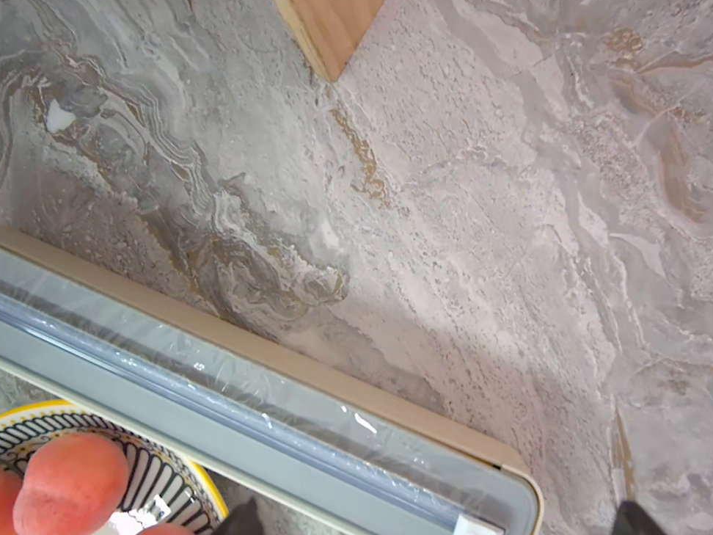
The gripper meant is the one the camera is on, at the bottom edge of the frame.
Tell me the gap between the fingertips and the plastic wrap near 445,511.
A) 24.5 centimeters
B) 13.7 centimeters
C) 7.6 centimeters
B

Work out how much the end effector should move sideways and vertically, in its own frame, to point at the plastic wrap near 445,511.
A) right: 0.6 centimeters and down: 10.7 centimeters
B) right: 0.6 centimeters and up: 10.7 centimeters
A

